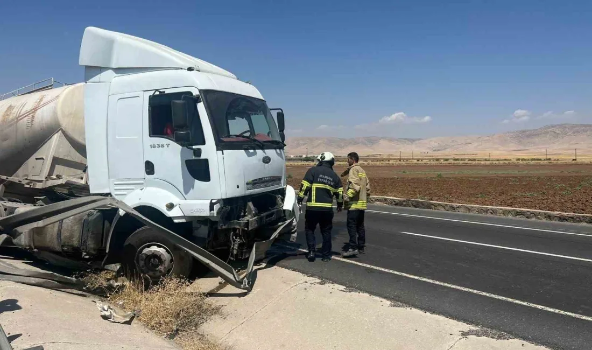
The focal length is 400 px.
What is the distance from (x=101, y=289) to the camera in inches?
224

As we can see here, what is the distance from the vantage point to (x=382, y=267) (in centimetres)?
672

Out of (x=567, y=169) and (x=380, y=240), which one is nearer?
(x=380, y=240)

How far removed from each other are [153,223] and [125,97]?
1.97 m

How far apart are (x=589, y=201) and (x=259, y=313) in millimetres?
14192

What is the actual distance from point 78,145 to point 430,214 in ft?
33.7

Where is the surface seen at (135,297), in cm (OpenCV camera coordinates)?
(-208, 159, 523)

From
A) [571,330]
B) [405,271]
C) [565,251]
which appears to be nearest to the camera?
[571,330]

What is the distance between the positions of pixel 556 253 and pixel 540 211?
15.9 feet

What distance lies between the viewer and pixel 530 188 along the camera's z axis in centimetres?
2056

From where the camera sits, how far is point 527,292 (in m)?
5.48

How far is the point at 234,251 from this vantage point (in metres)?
5.76

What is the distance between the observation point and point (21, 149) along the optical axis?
22.8ft

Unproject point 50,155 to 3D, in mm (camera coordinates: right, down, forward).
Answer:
(-4019, -313, 6625)

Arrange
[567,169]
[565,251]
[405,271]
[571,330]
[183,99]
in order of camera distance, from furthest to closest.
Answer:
[567,169], [565,251], [405,271], [183,99], [571,330]

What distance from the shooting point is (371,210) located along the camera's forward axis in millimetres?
14062

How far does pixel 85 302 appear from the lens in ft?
16.9

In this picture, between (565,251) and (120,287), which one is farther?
(565,251)

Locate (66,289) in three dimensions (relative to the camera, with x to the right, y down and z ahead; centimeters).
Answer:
(-314, 156, 553)

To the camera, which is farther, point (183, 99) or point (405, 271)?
point (405, 271)

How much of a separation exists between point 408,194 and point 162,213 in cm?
1501

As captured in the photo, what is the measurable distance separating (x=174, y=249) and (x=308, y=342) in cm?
222

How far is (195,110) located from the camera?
17.7ft
